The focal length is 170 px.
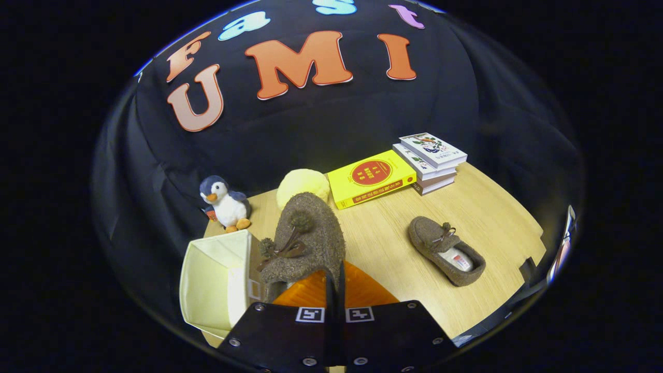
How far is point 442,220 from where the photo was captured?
0.39 meters

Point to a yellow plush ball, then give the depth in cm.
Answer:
(303,186), 45.9 cm

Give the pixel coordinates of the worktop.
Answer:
(492, 217)

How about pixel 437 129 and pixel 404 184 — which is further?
pixel 437 129

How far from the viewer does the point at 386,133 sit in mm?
677

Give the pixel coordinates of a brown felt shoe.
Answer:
(305, 238)

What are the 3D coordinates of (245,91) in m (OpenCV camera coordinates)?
(-0.352, -0.451, 0.470)

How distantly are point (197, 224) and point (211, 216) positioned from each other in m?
0.45

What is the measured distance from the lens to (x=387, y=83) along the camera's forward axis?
52.8 cm

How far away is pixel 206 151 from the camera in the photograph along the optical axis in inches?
23.65

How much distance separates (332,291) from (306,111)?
2.162 ft

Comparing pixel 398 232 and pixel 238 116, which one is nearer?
pixel 398 232

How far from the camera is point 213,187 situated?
0.43 m

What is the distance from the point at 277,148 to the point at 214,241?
1.641ft

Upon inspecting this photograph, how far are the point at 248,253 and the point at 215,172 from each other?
26.21 inches

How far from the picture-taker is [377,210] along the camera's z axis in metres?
0.48

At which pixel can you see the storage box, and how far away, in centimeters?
[215,280], 29.2 centimeters

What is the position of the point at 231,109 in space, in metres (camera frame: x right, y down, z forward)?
(-0.422, -0.390, 0.509)

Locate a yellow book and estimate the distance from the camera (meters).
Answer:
(370, 178), 0.515 meters

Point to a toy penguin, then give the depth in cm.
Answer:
(225, 203), 47.3 cm

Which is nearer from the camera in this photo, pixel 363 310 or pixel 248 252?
pixel 363 310

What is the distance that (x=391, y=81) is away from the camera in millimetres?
524

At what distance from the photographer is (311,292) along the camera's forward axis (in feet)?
0.29
